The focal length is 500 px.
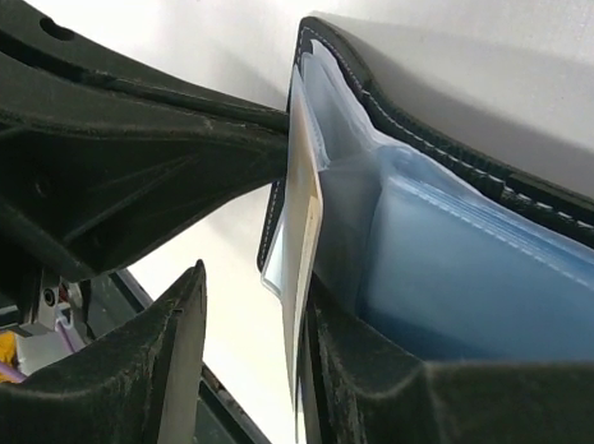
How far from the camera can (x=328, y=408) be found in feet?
0.22

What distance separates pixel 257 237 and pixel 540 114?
12.5 cm

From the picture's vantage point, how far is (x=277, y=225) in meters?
0.20

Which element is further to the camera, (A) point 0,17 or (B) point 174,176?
(B) point 174,176

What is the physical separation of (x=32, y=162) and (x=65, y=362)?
0.241 feet

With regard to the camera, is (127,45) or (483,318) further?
(127,45)

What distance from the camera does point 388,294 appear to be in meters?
0.10

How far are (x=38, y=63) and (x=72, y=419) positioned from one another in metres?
0.10

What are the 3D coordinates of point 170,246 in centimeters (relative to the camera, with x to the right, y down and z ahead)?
(-7.2, 1.4, 28.1)

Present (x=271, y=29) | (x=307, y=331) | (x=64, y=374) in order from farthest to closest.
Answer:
(x=271, y=29), (x=307, y=331), (x=64, y=374)

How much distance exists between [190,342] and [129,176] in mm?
57

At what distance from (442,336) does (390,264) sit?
0.053 feet

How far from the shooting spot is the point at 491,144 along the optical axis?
12.4cm

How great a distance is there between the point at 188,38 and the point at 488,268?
0.571ft

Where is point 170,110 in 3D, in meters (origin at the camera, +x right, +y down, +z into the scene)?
(-0.035, -0.031, 0.136)

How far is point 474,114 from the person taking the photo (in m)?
0.12

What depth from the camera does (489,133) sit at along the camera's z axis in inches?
4.85

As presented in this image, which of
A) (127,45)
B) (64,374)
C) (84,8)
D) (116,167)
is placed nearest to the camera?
(64,374)

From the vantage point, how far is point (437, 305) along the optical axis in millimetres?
93

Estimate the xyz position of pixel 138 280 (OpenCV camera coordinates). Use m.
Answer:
(-0.106, 0.039, 0.332)

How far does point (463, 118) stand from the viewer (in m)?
0.13

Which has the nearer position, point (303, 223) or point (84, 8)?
point (303, 223)

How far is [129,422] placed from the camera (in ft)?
0.22
